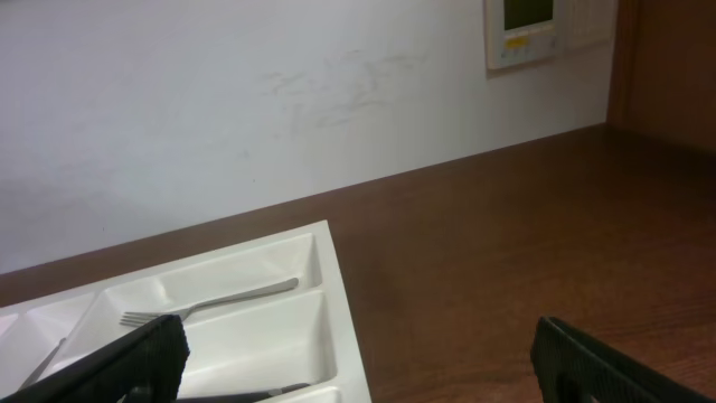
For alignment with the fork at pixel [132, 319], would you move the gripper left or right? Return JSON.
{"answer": "left"}

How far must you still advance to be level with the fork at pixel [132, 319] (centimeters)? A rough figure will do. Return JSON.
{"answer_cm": 24}

